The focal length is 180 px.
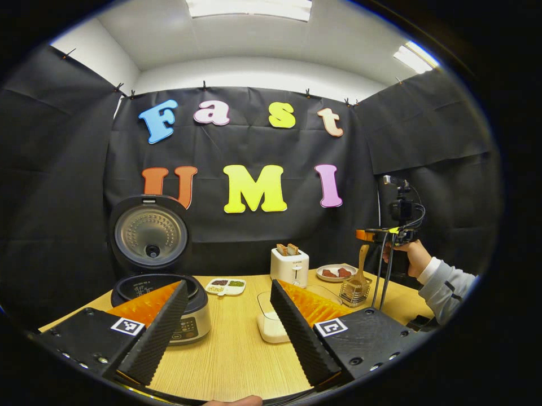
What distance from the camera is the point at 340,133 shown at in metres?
1.206

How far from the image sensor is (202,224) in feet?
2.909

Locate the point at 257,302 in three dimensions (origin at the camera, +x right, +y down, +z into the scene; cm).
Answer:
(-3.2, 39.4, 54.0)

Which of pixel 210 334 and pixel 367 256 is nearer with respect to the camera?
pixel 210 334

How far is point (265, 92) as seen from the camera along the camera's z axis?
1095 mm

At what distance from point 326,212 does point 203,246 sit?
0.749m

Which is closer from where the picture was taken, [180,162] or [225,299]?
[225,299]

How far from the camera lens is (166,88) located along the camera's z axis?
91.8 centimetres

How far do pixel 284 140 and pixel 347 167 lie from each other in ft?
1.614

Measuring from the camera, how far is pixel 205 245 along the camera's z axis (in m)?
0.874

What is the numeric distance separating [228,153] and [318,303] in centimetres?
100.5

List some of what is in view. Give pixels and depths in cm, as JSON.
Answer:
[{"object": "white rice container", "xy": [269, 324], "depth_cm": 36.2}, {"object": "toaster", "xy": [290, 266], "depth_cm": 62.5}, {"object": "rice cooker", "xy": [199, 313], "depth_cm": 26.0}]

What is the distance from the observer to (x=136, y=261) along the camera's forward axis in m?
0.356

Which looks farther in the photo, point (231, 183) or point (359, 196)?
point (359, 196)

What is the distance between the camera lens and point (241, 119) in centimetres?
102.8

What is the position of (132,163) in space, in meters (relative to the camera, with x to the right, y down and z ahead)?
(-0.786, -0.274, 0.795)

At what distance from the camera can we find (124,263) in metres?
0.337

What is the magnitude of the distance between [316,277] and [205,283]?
20.24 inches
